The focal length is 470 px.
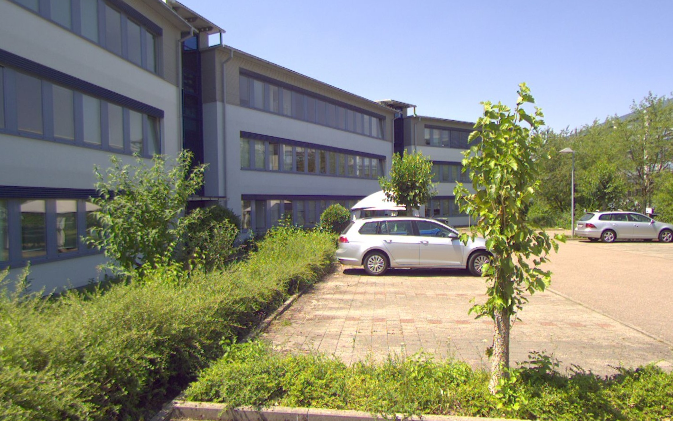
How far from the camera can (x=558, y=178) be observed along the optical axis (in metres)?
37.9

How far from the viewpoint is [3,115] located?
39.0ft

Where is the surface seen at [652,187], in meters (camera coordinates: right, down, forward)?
(20.21, -1.39, 29.63)

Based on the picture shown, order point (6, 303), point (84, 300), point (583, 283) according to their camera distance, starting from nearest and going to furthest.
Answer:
point (583, 283), point (6, 303), point (84, 300)

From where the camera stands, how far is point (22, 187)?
40.1ft

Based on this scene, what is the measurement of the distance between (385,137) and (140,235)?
33.5m

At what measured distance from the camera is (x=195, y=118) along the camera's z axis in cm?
2356

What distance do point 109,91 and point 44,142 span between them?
3.62 metres

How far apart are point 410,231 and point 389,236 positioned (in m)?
0.55

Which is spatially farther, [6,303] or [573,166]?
[573,166]

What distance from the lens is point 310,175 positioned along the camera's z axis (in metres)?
30.2

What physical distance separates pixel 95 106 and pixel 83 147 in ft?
5.63

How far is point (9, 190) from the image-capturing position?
1186cm

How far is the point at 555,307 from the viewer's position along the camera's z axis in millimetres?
7354

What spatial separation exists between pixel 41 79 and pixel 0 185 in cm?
329

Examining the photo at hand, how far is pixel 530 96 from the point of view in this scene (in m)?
3.27

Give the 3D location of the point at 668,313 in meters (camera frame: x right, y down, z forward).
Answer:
(4.99, 1.49, 6.94)

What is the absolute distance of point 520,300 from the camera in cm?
792

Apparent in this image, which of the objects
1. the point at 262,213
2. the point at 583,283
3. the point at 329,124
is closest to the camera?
the point at 583,283

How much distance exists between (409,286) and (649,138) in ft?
94.9

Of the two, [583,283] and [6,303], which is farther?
[6,303]

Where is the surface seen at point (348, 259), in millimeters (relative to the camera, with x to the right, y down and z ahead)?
(322, 1224, 11984)
